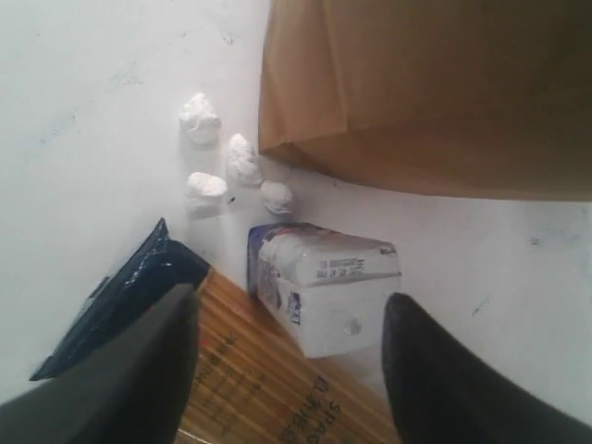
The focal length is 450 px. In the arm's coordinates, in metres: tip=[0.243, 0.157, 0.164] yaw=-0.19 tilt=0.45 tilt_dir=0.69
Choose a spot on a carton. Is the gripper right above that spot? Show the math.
Carton: pixel (323, 286)
Where the gripper would land: (212, 250)
Error right in the image ≈ 0.025 m
Error up in the image ≈ 0.000 m
Image right, in the arm's axes = (cos(yaw), sin(yaw)) = (cos(-0.19), sin(-0.19)) = (0.982, -0.189)
Image up, in the arm's axes = (-sin(yaw), cos(yaw)) = (0.189, 0.982)
Move = error right × image right + error up × image up = 0.025 × (0.982, -0.189) + 0.000 × (0.189, 0.982) = (0.025, -0.005) m
New position = tip + move = (0.243, 0.157) + (0.025, -0.005) = (0.268, 0.152) m
Distance to move = √(0.025² + (-0.005)²) = 0.025 m
Lined up (within 0.02 m)? 0.025 ≥ 0.02, so no
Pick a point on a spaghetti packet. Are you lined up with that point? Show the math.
Spaghetti packet: pixel (268, 389)
Where the gripper would land: (212, 250)
Error right in the image ≈ 0.028 m
Error up in the image ≈ -0.074 m
Image right, in the arm's axes = (cos(yaw), sin(yaw)) = (cos(-0.19), sin(-0.19)) = (0.982, -0.189)
Image up, in the arm's axes = (-sin(yaw), cos(yaw)) = (0.189, 0.982)
Move = error right × image right + error up × image up = 0.028 × (0.982, -0.189) + (-0.074) × (0.189, 0.982) = (0.014, -0.078) m
New position = tip + move = (0.243, 0.157) + (0.014, -0.078) = (0.257, 0.079) m
Distance to move = √(0.014² + (-0.078)²) = 0.079 m
Lined up (within 0.02 m)? 0.079 ≥ 0.02, so no
